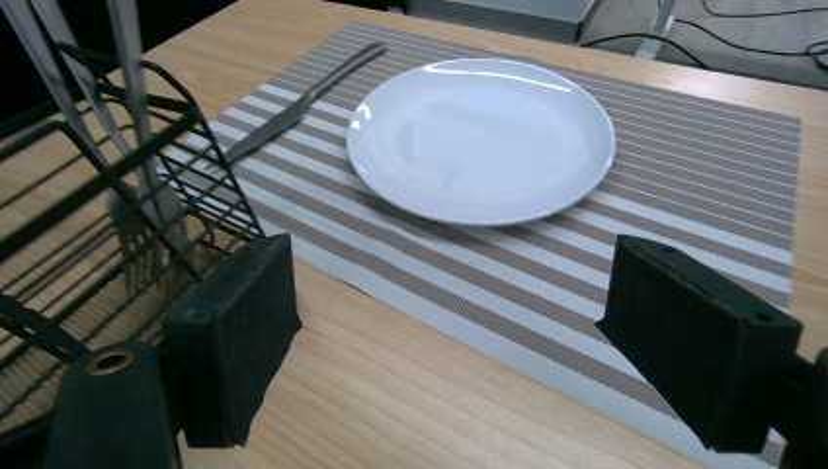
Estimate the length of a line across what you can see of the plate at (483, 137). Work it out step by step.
Actual size ≈ 19.8 cm
Edges: (346, 142), (616, 142)
Size in the image = 616 − 346 = 270 px
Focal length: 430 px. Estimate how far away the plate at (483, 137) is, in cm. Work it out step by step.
Depth = focal length × actual size / size in the image = 430 × 19.8 / 270 = 31.5 cm
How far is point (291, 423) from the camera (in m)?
0.215
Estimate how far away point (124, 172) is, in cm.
15.2
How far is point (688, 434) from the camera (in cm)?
19.8
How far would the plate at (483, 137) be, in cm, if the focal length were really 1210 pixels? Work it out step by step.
Depth = focal length × actual size / size in the image = 1210 × 19.8 / 270 = 88.7 cm
